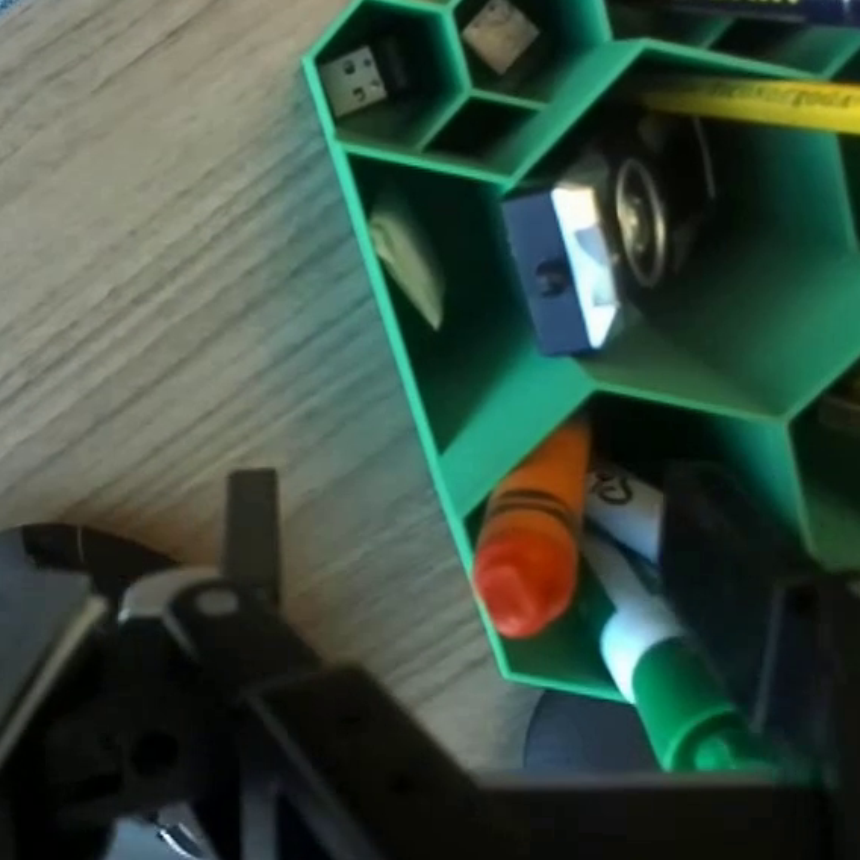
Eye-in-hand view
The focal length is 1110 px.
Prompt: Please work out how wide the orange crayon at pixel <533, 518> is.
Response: It measures about 0.013 m.

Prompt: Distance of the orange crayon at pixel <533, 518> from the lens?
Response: 0.158 m, roughly.

